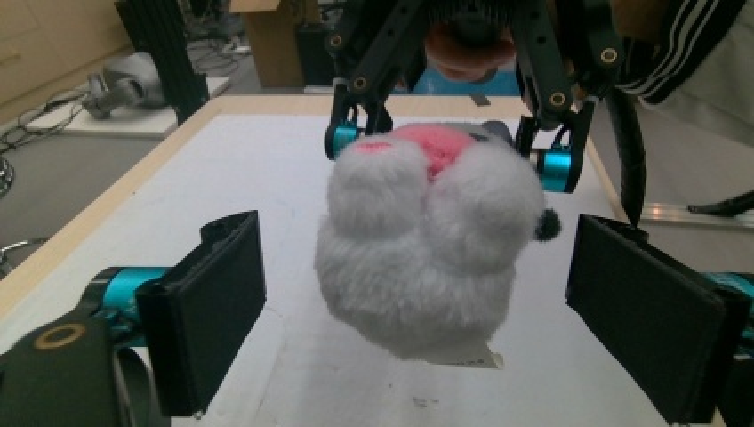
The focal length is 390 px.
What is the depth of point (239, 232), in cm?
8.7
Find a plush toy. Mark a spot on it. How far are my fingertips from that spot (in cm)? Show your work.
Where the fingertips would meet: pixel (410, 238), depth ≈ 11.4 cm
Plush toy: pixel (438, 214), depth ≈ 8.0 cm
Ahead = object depth − fingertip depth = 8.0 − 11.4 = -3.4 cm
Right of the fingertips ≈ 0.3 cm
Down from the fingertips ≈ -0.7 cm
Straight-line distance = √(ahead² + right² + down²) = √((-3.4)² + 0.3² + (-0.7)²) = 3.5 cm
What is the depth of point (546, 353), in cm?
25.8
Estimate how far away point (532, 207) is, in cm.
8.0
